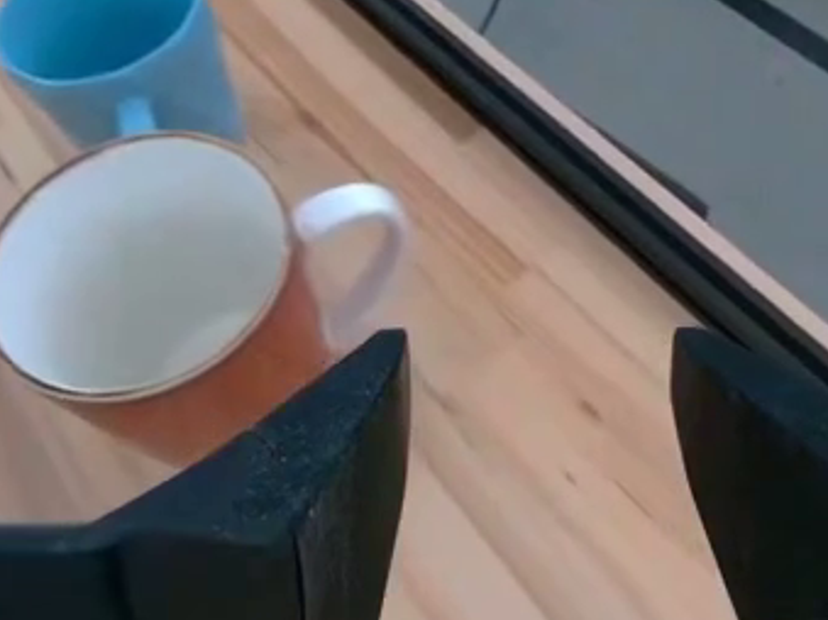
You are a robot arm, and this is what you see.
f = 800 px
| forward gap from the jaw tips along the tool axis to the blue mug at (x=103, y=20) | 0.290 meters |
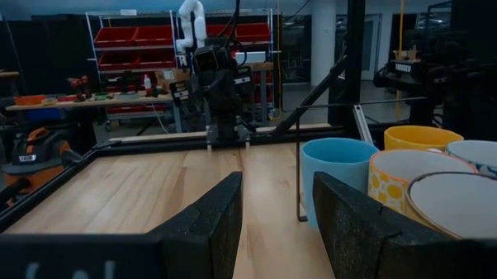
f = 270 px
| forward gap from the jaw tips along the tool axis to the light blue mug at (x=338, y=156) | 0.219 meters |
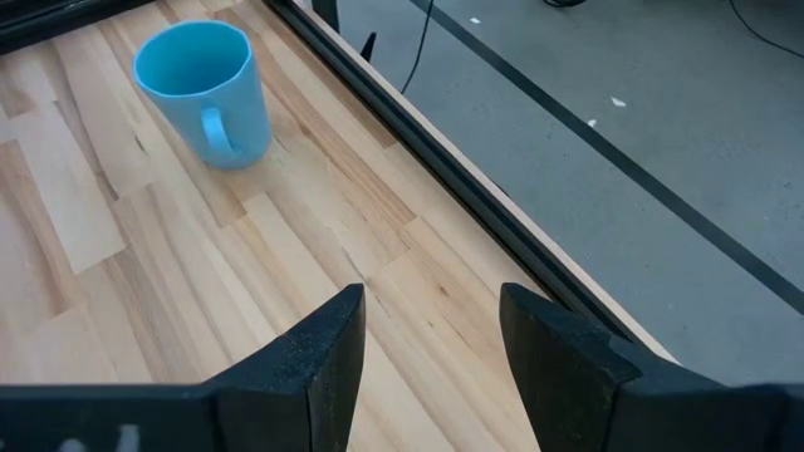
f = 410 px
| forward gap from the jaw tips along the tool axis to the blue mug at (x=196, y=75) | 0.288 meters |
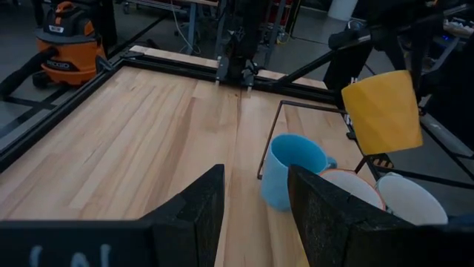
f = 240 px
| forward gap from the jaw tips along the tool axis to the light blue mug at (x=293, y=150) | 0.282 meters |
